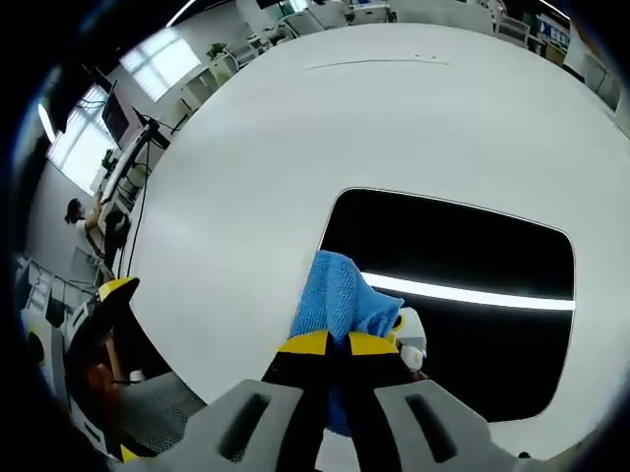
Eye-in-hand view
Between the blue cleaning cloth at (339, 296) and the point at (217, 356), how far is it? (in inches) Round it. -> About 6 in apart.
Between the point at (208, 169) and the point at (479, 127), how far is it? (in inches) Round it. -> About 16 in apart.
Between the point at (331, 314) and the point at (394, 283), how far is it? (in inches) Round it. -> About 2 in apart.
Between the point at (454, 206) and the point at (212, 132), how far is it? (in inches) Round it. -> About 18 in apart.
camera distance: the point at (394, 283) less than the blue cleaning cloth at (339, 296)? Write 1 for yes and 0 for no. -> 0
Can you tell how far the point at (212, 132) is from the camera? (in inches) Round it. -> Estimated at 14 in.
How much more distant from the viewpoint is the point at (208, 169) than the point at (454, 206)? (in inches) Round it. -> 6 in, approximately.
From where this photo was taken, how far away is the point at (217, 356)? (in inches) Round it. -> 6 in or so.
